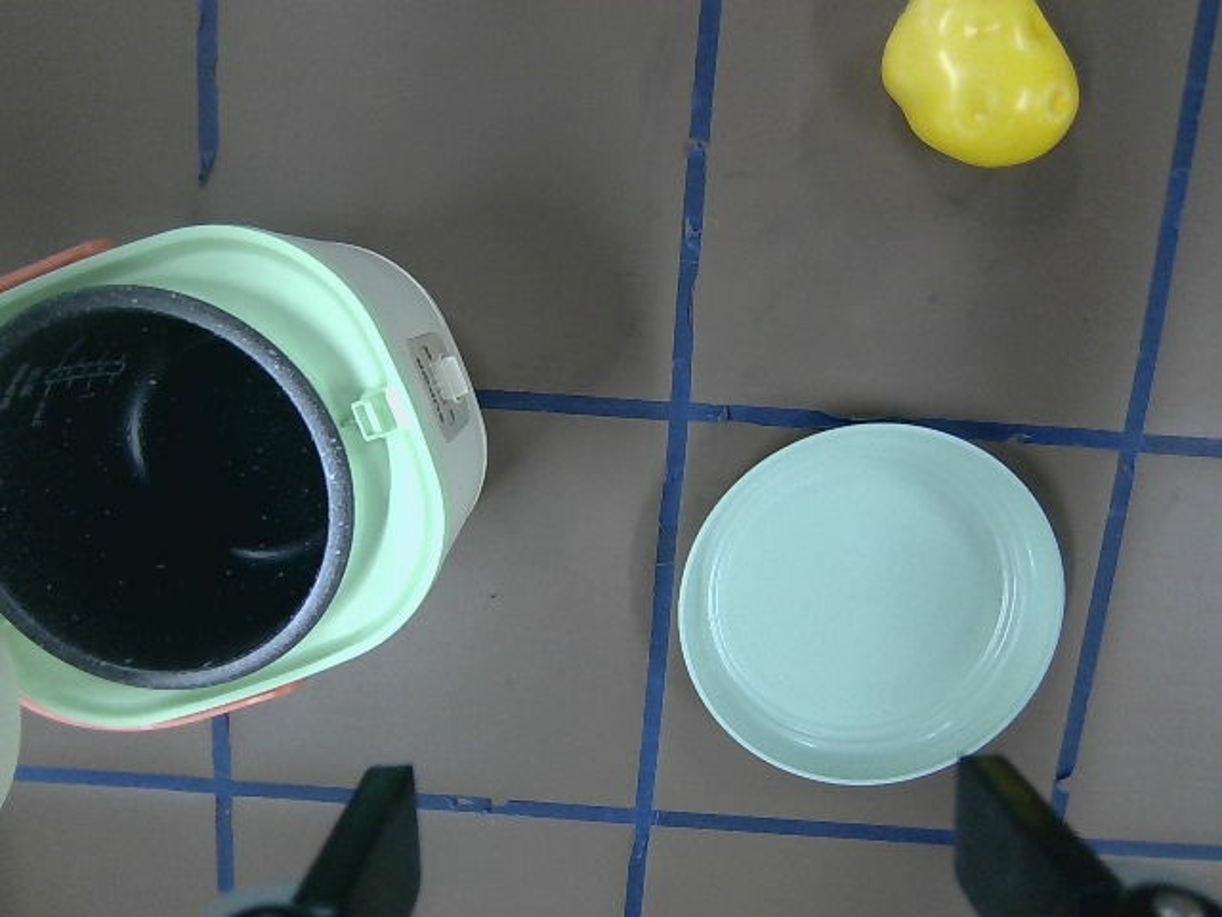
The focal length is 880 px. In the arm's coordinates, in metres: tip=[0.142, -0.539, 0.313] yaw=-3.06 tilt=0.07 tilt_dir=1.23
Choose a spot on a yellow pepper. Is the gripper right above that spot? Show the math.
Yellow pepper: pixel (978, 71)
Where the gripper would land: (655, 475)
Error right in the picture ~ 0.143 m
Error up in the picture ~ 0.191 m
Picture right, in the arm's axes = (cos(yaw), sin(yaw)) = (cos(-3.06), sin(-3.06)) = (-0.997, -0.082)
Picture up, in the arm's axes = (-sin(yaw), cos(yaw)) = (0.082, -0.997)
Move = error right * picture right + error up * picture up = 0.143 * (-0.997, -0.082) + 0.191 * (0.082, -0.997) = (-0.127, -0.202) m
New position = tip + move = (0.142, -0.539) + (-0.127, -0.202) = (0.015, -0.741) m
Distance to move = sqrt((-0.127)**2 + (-0.202)**2) = 0.239 m
Lined up (within 0.02 m)? 0.239 >= 0.02, so no
